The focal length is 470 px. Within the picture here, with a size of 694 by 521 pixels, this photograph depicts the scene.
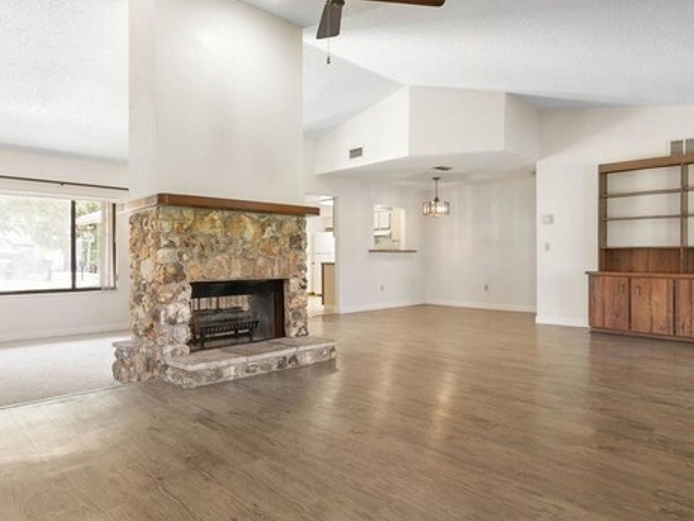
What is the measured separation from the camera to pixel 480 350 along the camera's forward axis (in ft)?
16.3

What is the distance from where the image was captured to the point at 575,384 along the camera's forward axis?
140 inches

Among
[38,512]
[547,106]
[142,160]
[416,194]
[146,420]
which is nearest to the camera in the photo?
[38,512]

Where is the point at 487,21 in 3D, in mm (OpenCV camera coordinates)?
(1196, -2029, 4036)

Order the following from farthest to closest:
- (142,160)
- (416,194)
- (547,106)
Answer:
(416,194) > (547,106) > (142,160)

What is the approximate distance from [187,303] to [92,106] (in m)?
3.11

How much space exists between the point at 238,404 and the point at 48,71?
3.89 metres

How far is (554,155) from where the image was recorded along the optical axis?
701 centimetres

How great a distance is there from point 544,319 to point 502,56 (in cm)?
401

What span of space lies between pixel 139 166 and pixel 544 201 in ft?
18.7

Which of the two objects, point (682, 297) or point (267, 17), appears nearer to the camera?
point (267, 17)

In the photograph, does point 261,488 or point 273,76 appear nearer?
point 261,488

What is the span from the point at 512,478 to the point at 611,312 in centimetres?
482

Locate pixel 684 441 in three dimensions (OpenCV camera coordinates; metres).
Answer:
(1.78, 0.96, 2.43)

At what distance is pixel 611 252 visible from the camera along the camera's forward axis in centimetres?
655

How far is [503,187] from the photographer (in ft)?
29.7

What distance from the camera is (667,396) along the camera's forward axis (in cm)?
325

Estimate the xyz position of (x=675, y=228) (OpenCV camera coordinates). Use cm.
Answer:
(422, -41, 599)

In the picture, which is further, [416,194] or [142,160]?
[416,194]

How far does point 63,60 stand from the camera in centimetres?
454

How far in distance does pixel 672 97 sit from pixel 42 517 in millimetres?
6862

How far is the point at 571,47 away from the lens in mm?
4334

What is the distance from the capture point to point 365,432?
2.58 metres
